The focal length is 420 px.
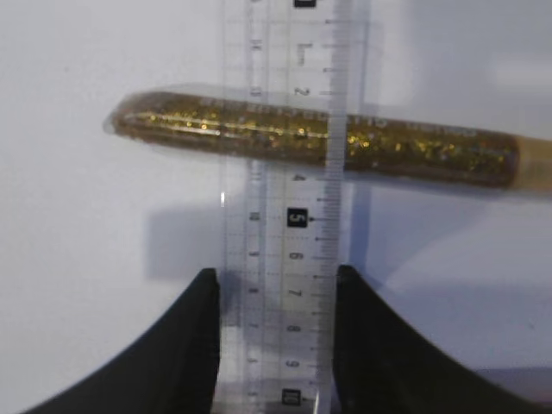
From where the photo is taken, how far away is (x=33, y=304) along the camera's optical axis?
13.2 centimetres

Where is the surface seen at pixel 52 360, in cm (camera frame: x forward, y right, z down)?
(13.6, -7.2, 5.4)

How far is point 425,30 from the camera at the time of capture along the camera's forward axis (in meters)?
0.10

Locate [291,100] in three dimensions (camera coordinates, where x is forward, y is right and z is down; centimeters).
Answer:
(10.1, 0.3, -2.2)

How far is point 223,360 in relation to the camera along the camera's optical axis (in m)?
0.12

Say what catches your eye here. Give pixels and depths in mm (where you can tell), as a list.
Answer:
- gold glitter glue (413, 154): 101 mm
- clear ruler (285, 198)

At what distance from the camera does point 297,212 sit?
0.10 m

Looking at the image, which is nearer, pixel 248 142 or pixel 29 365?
pixel 248 142

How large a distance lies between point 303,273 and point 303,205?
0.059 ft

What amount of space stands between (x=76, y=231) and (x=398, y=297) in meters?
0.10

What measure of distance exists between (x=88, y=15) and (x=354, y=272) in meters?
0.10

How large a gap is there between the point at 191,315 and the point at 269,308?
0.03m

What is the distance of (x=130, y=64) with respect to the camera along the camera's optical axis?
0.372 ft

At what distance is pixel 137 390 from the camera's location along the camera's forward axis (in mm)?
65

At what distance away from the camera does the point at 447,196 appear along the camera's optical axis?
0.11 metres

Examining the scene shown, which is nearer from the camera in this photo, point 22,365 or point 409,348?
point 409,348

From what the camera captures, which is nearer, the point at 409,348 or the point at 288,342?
the point at 409,348

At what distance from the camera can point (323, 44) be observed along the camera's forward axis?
9.7 centimetres
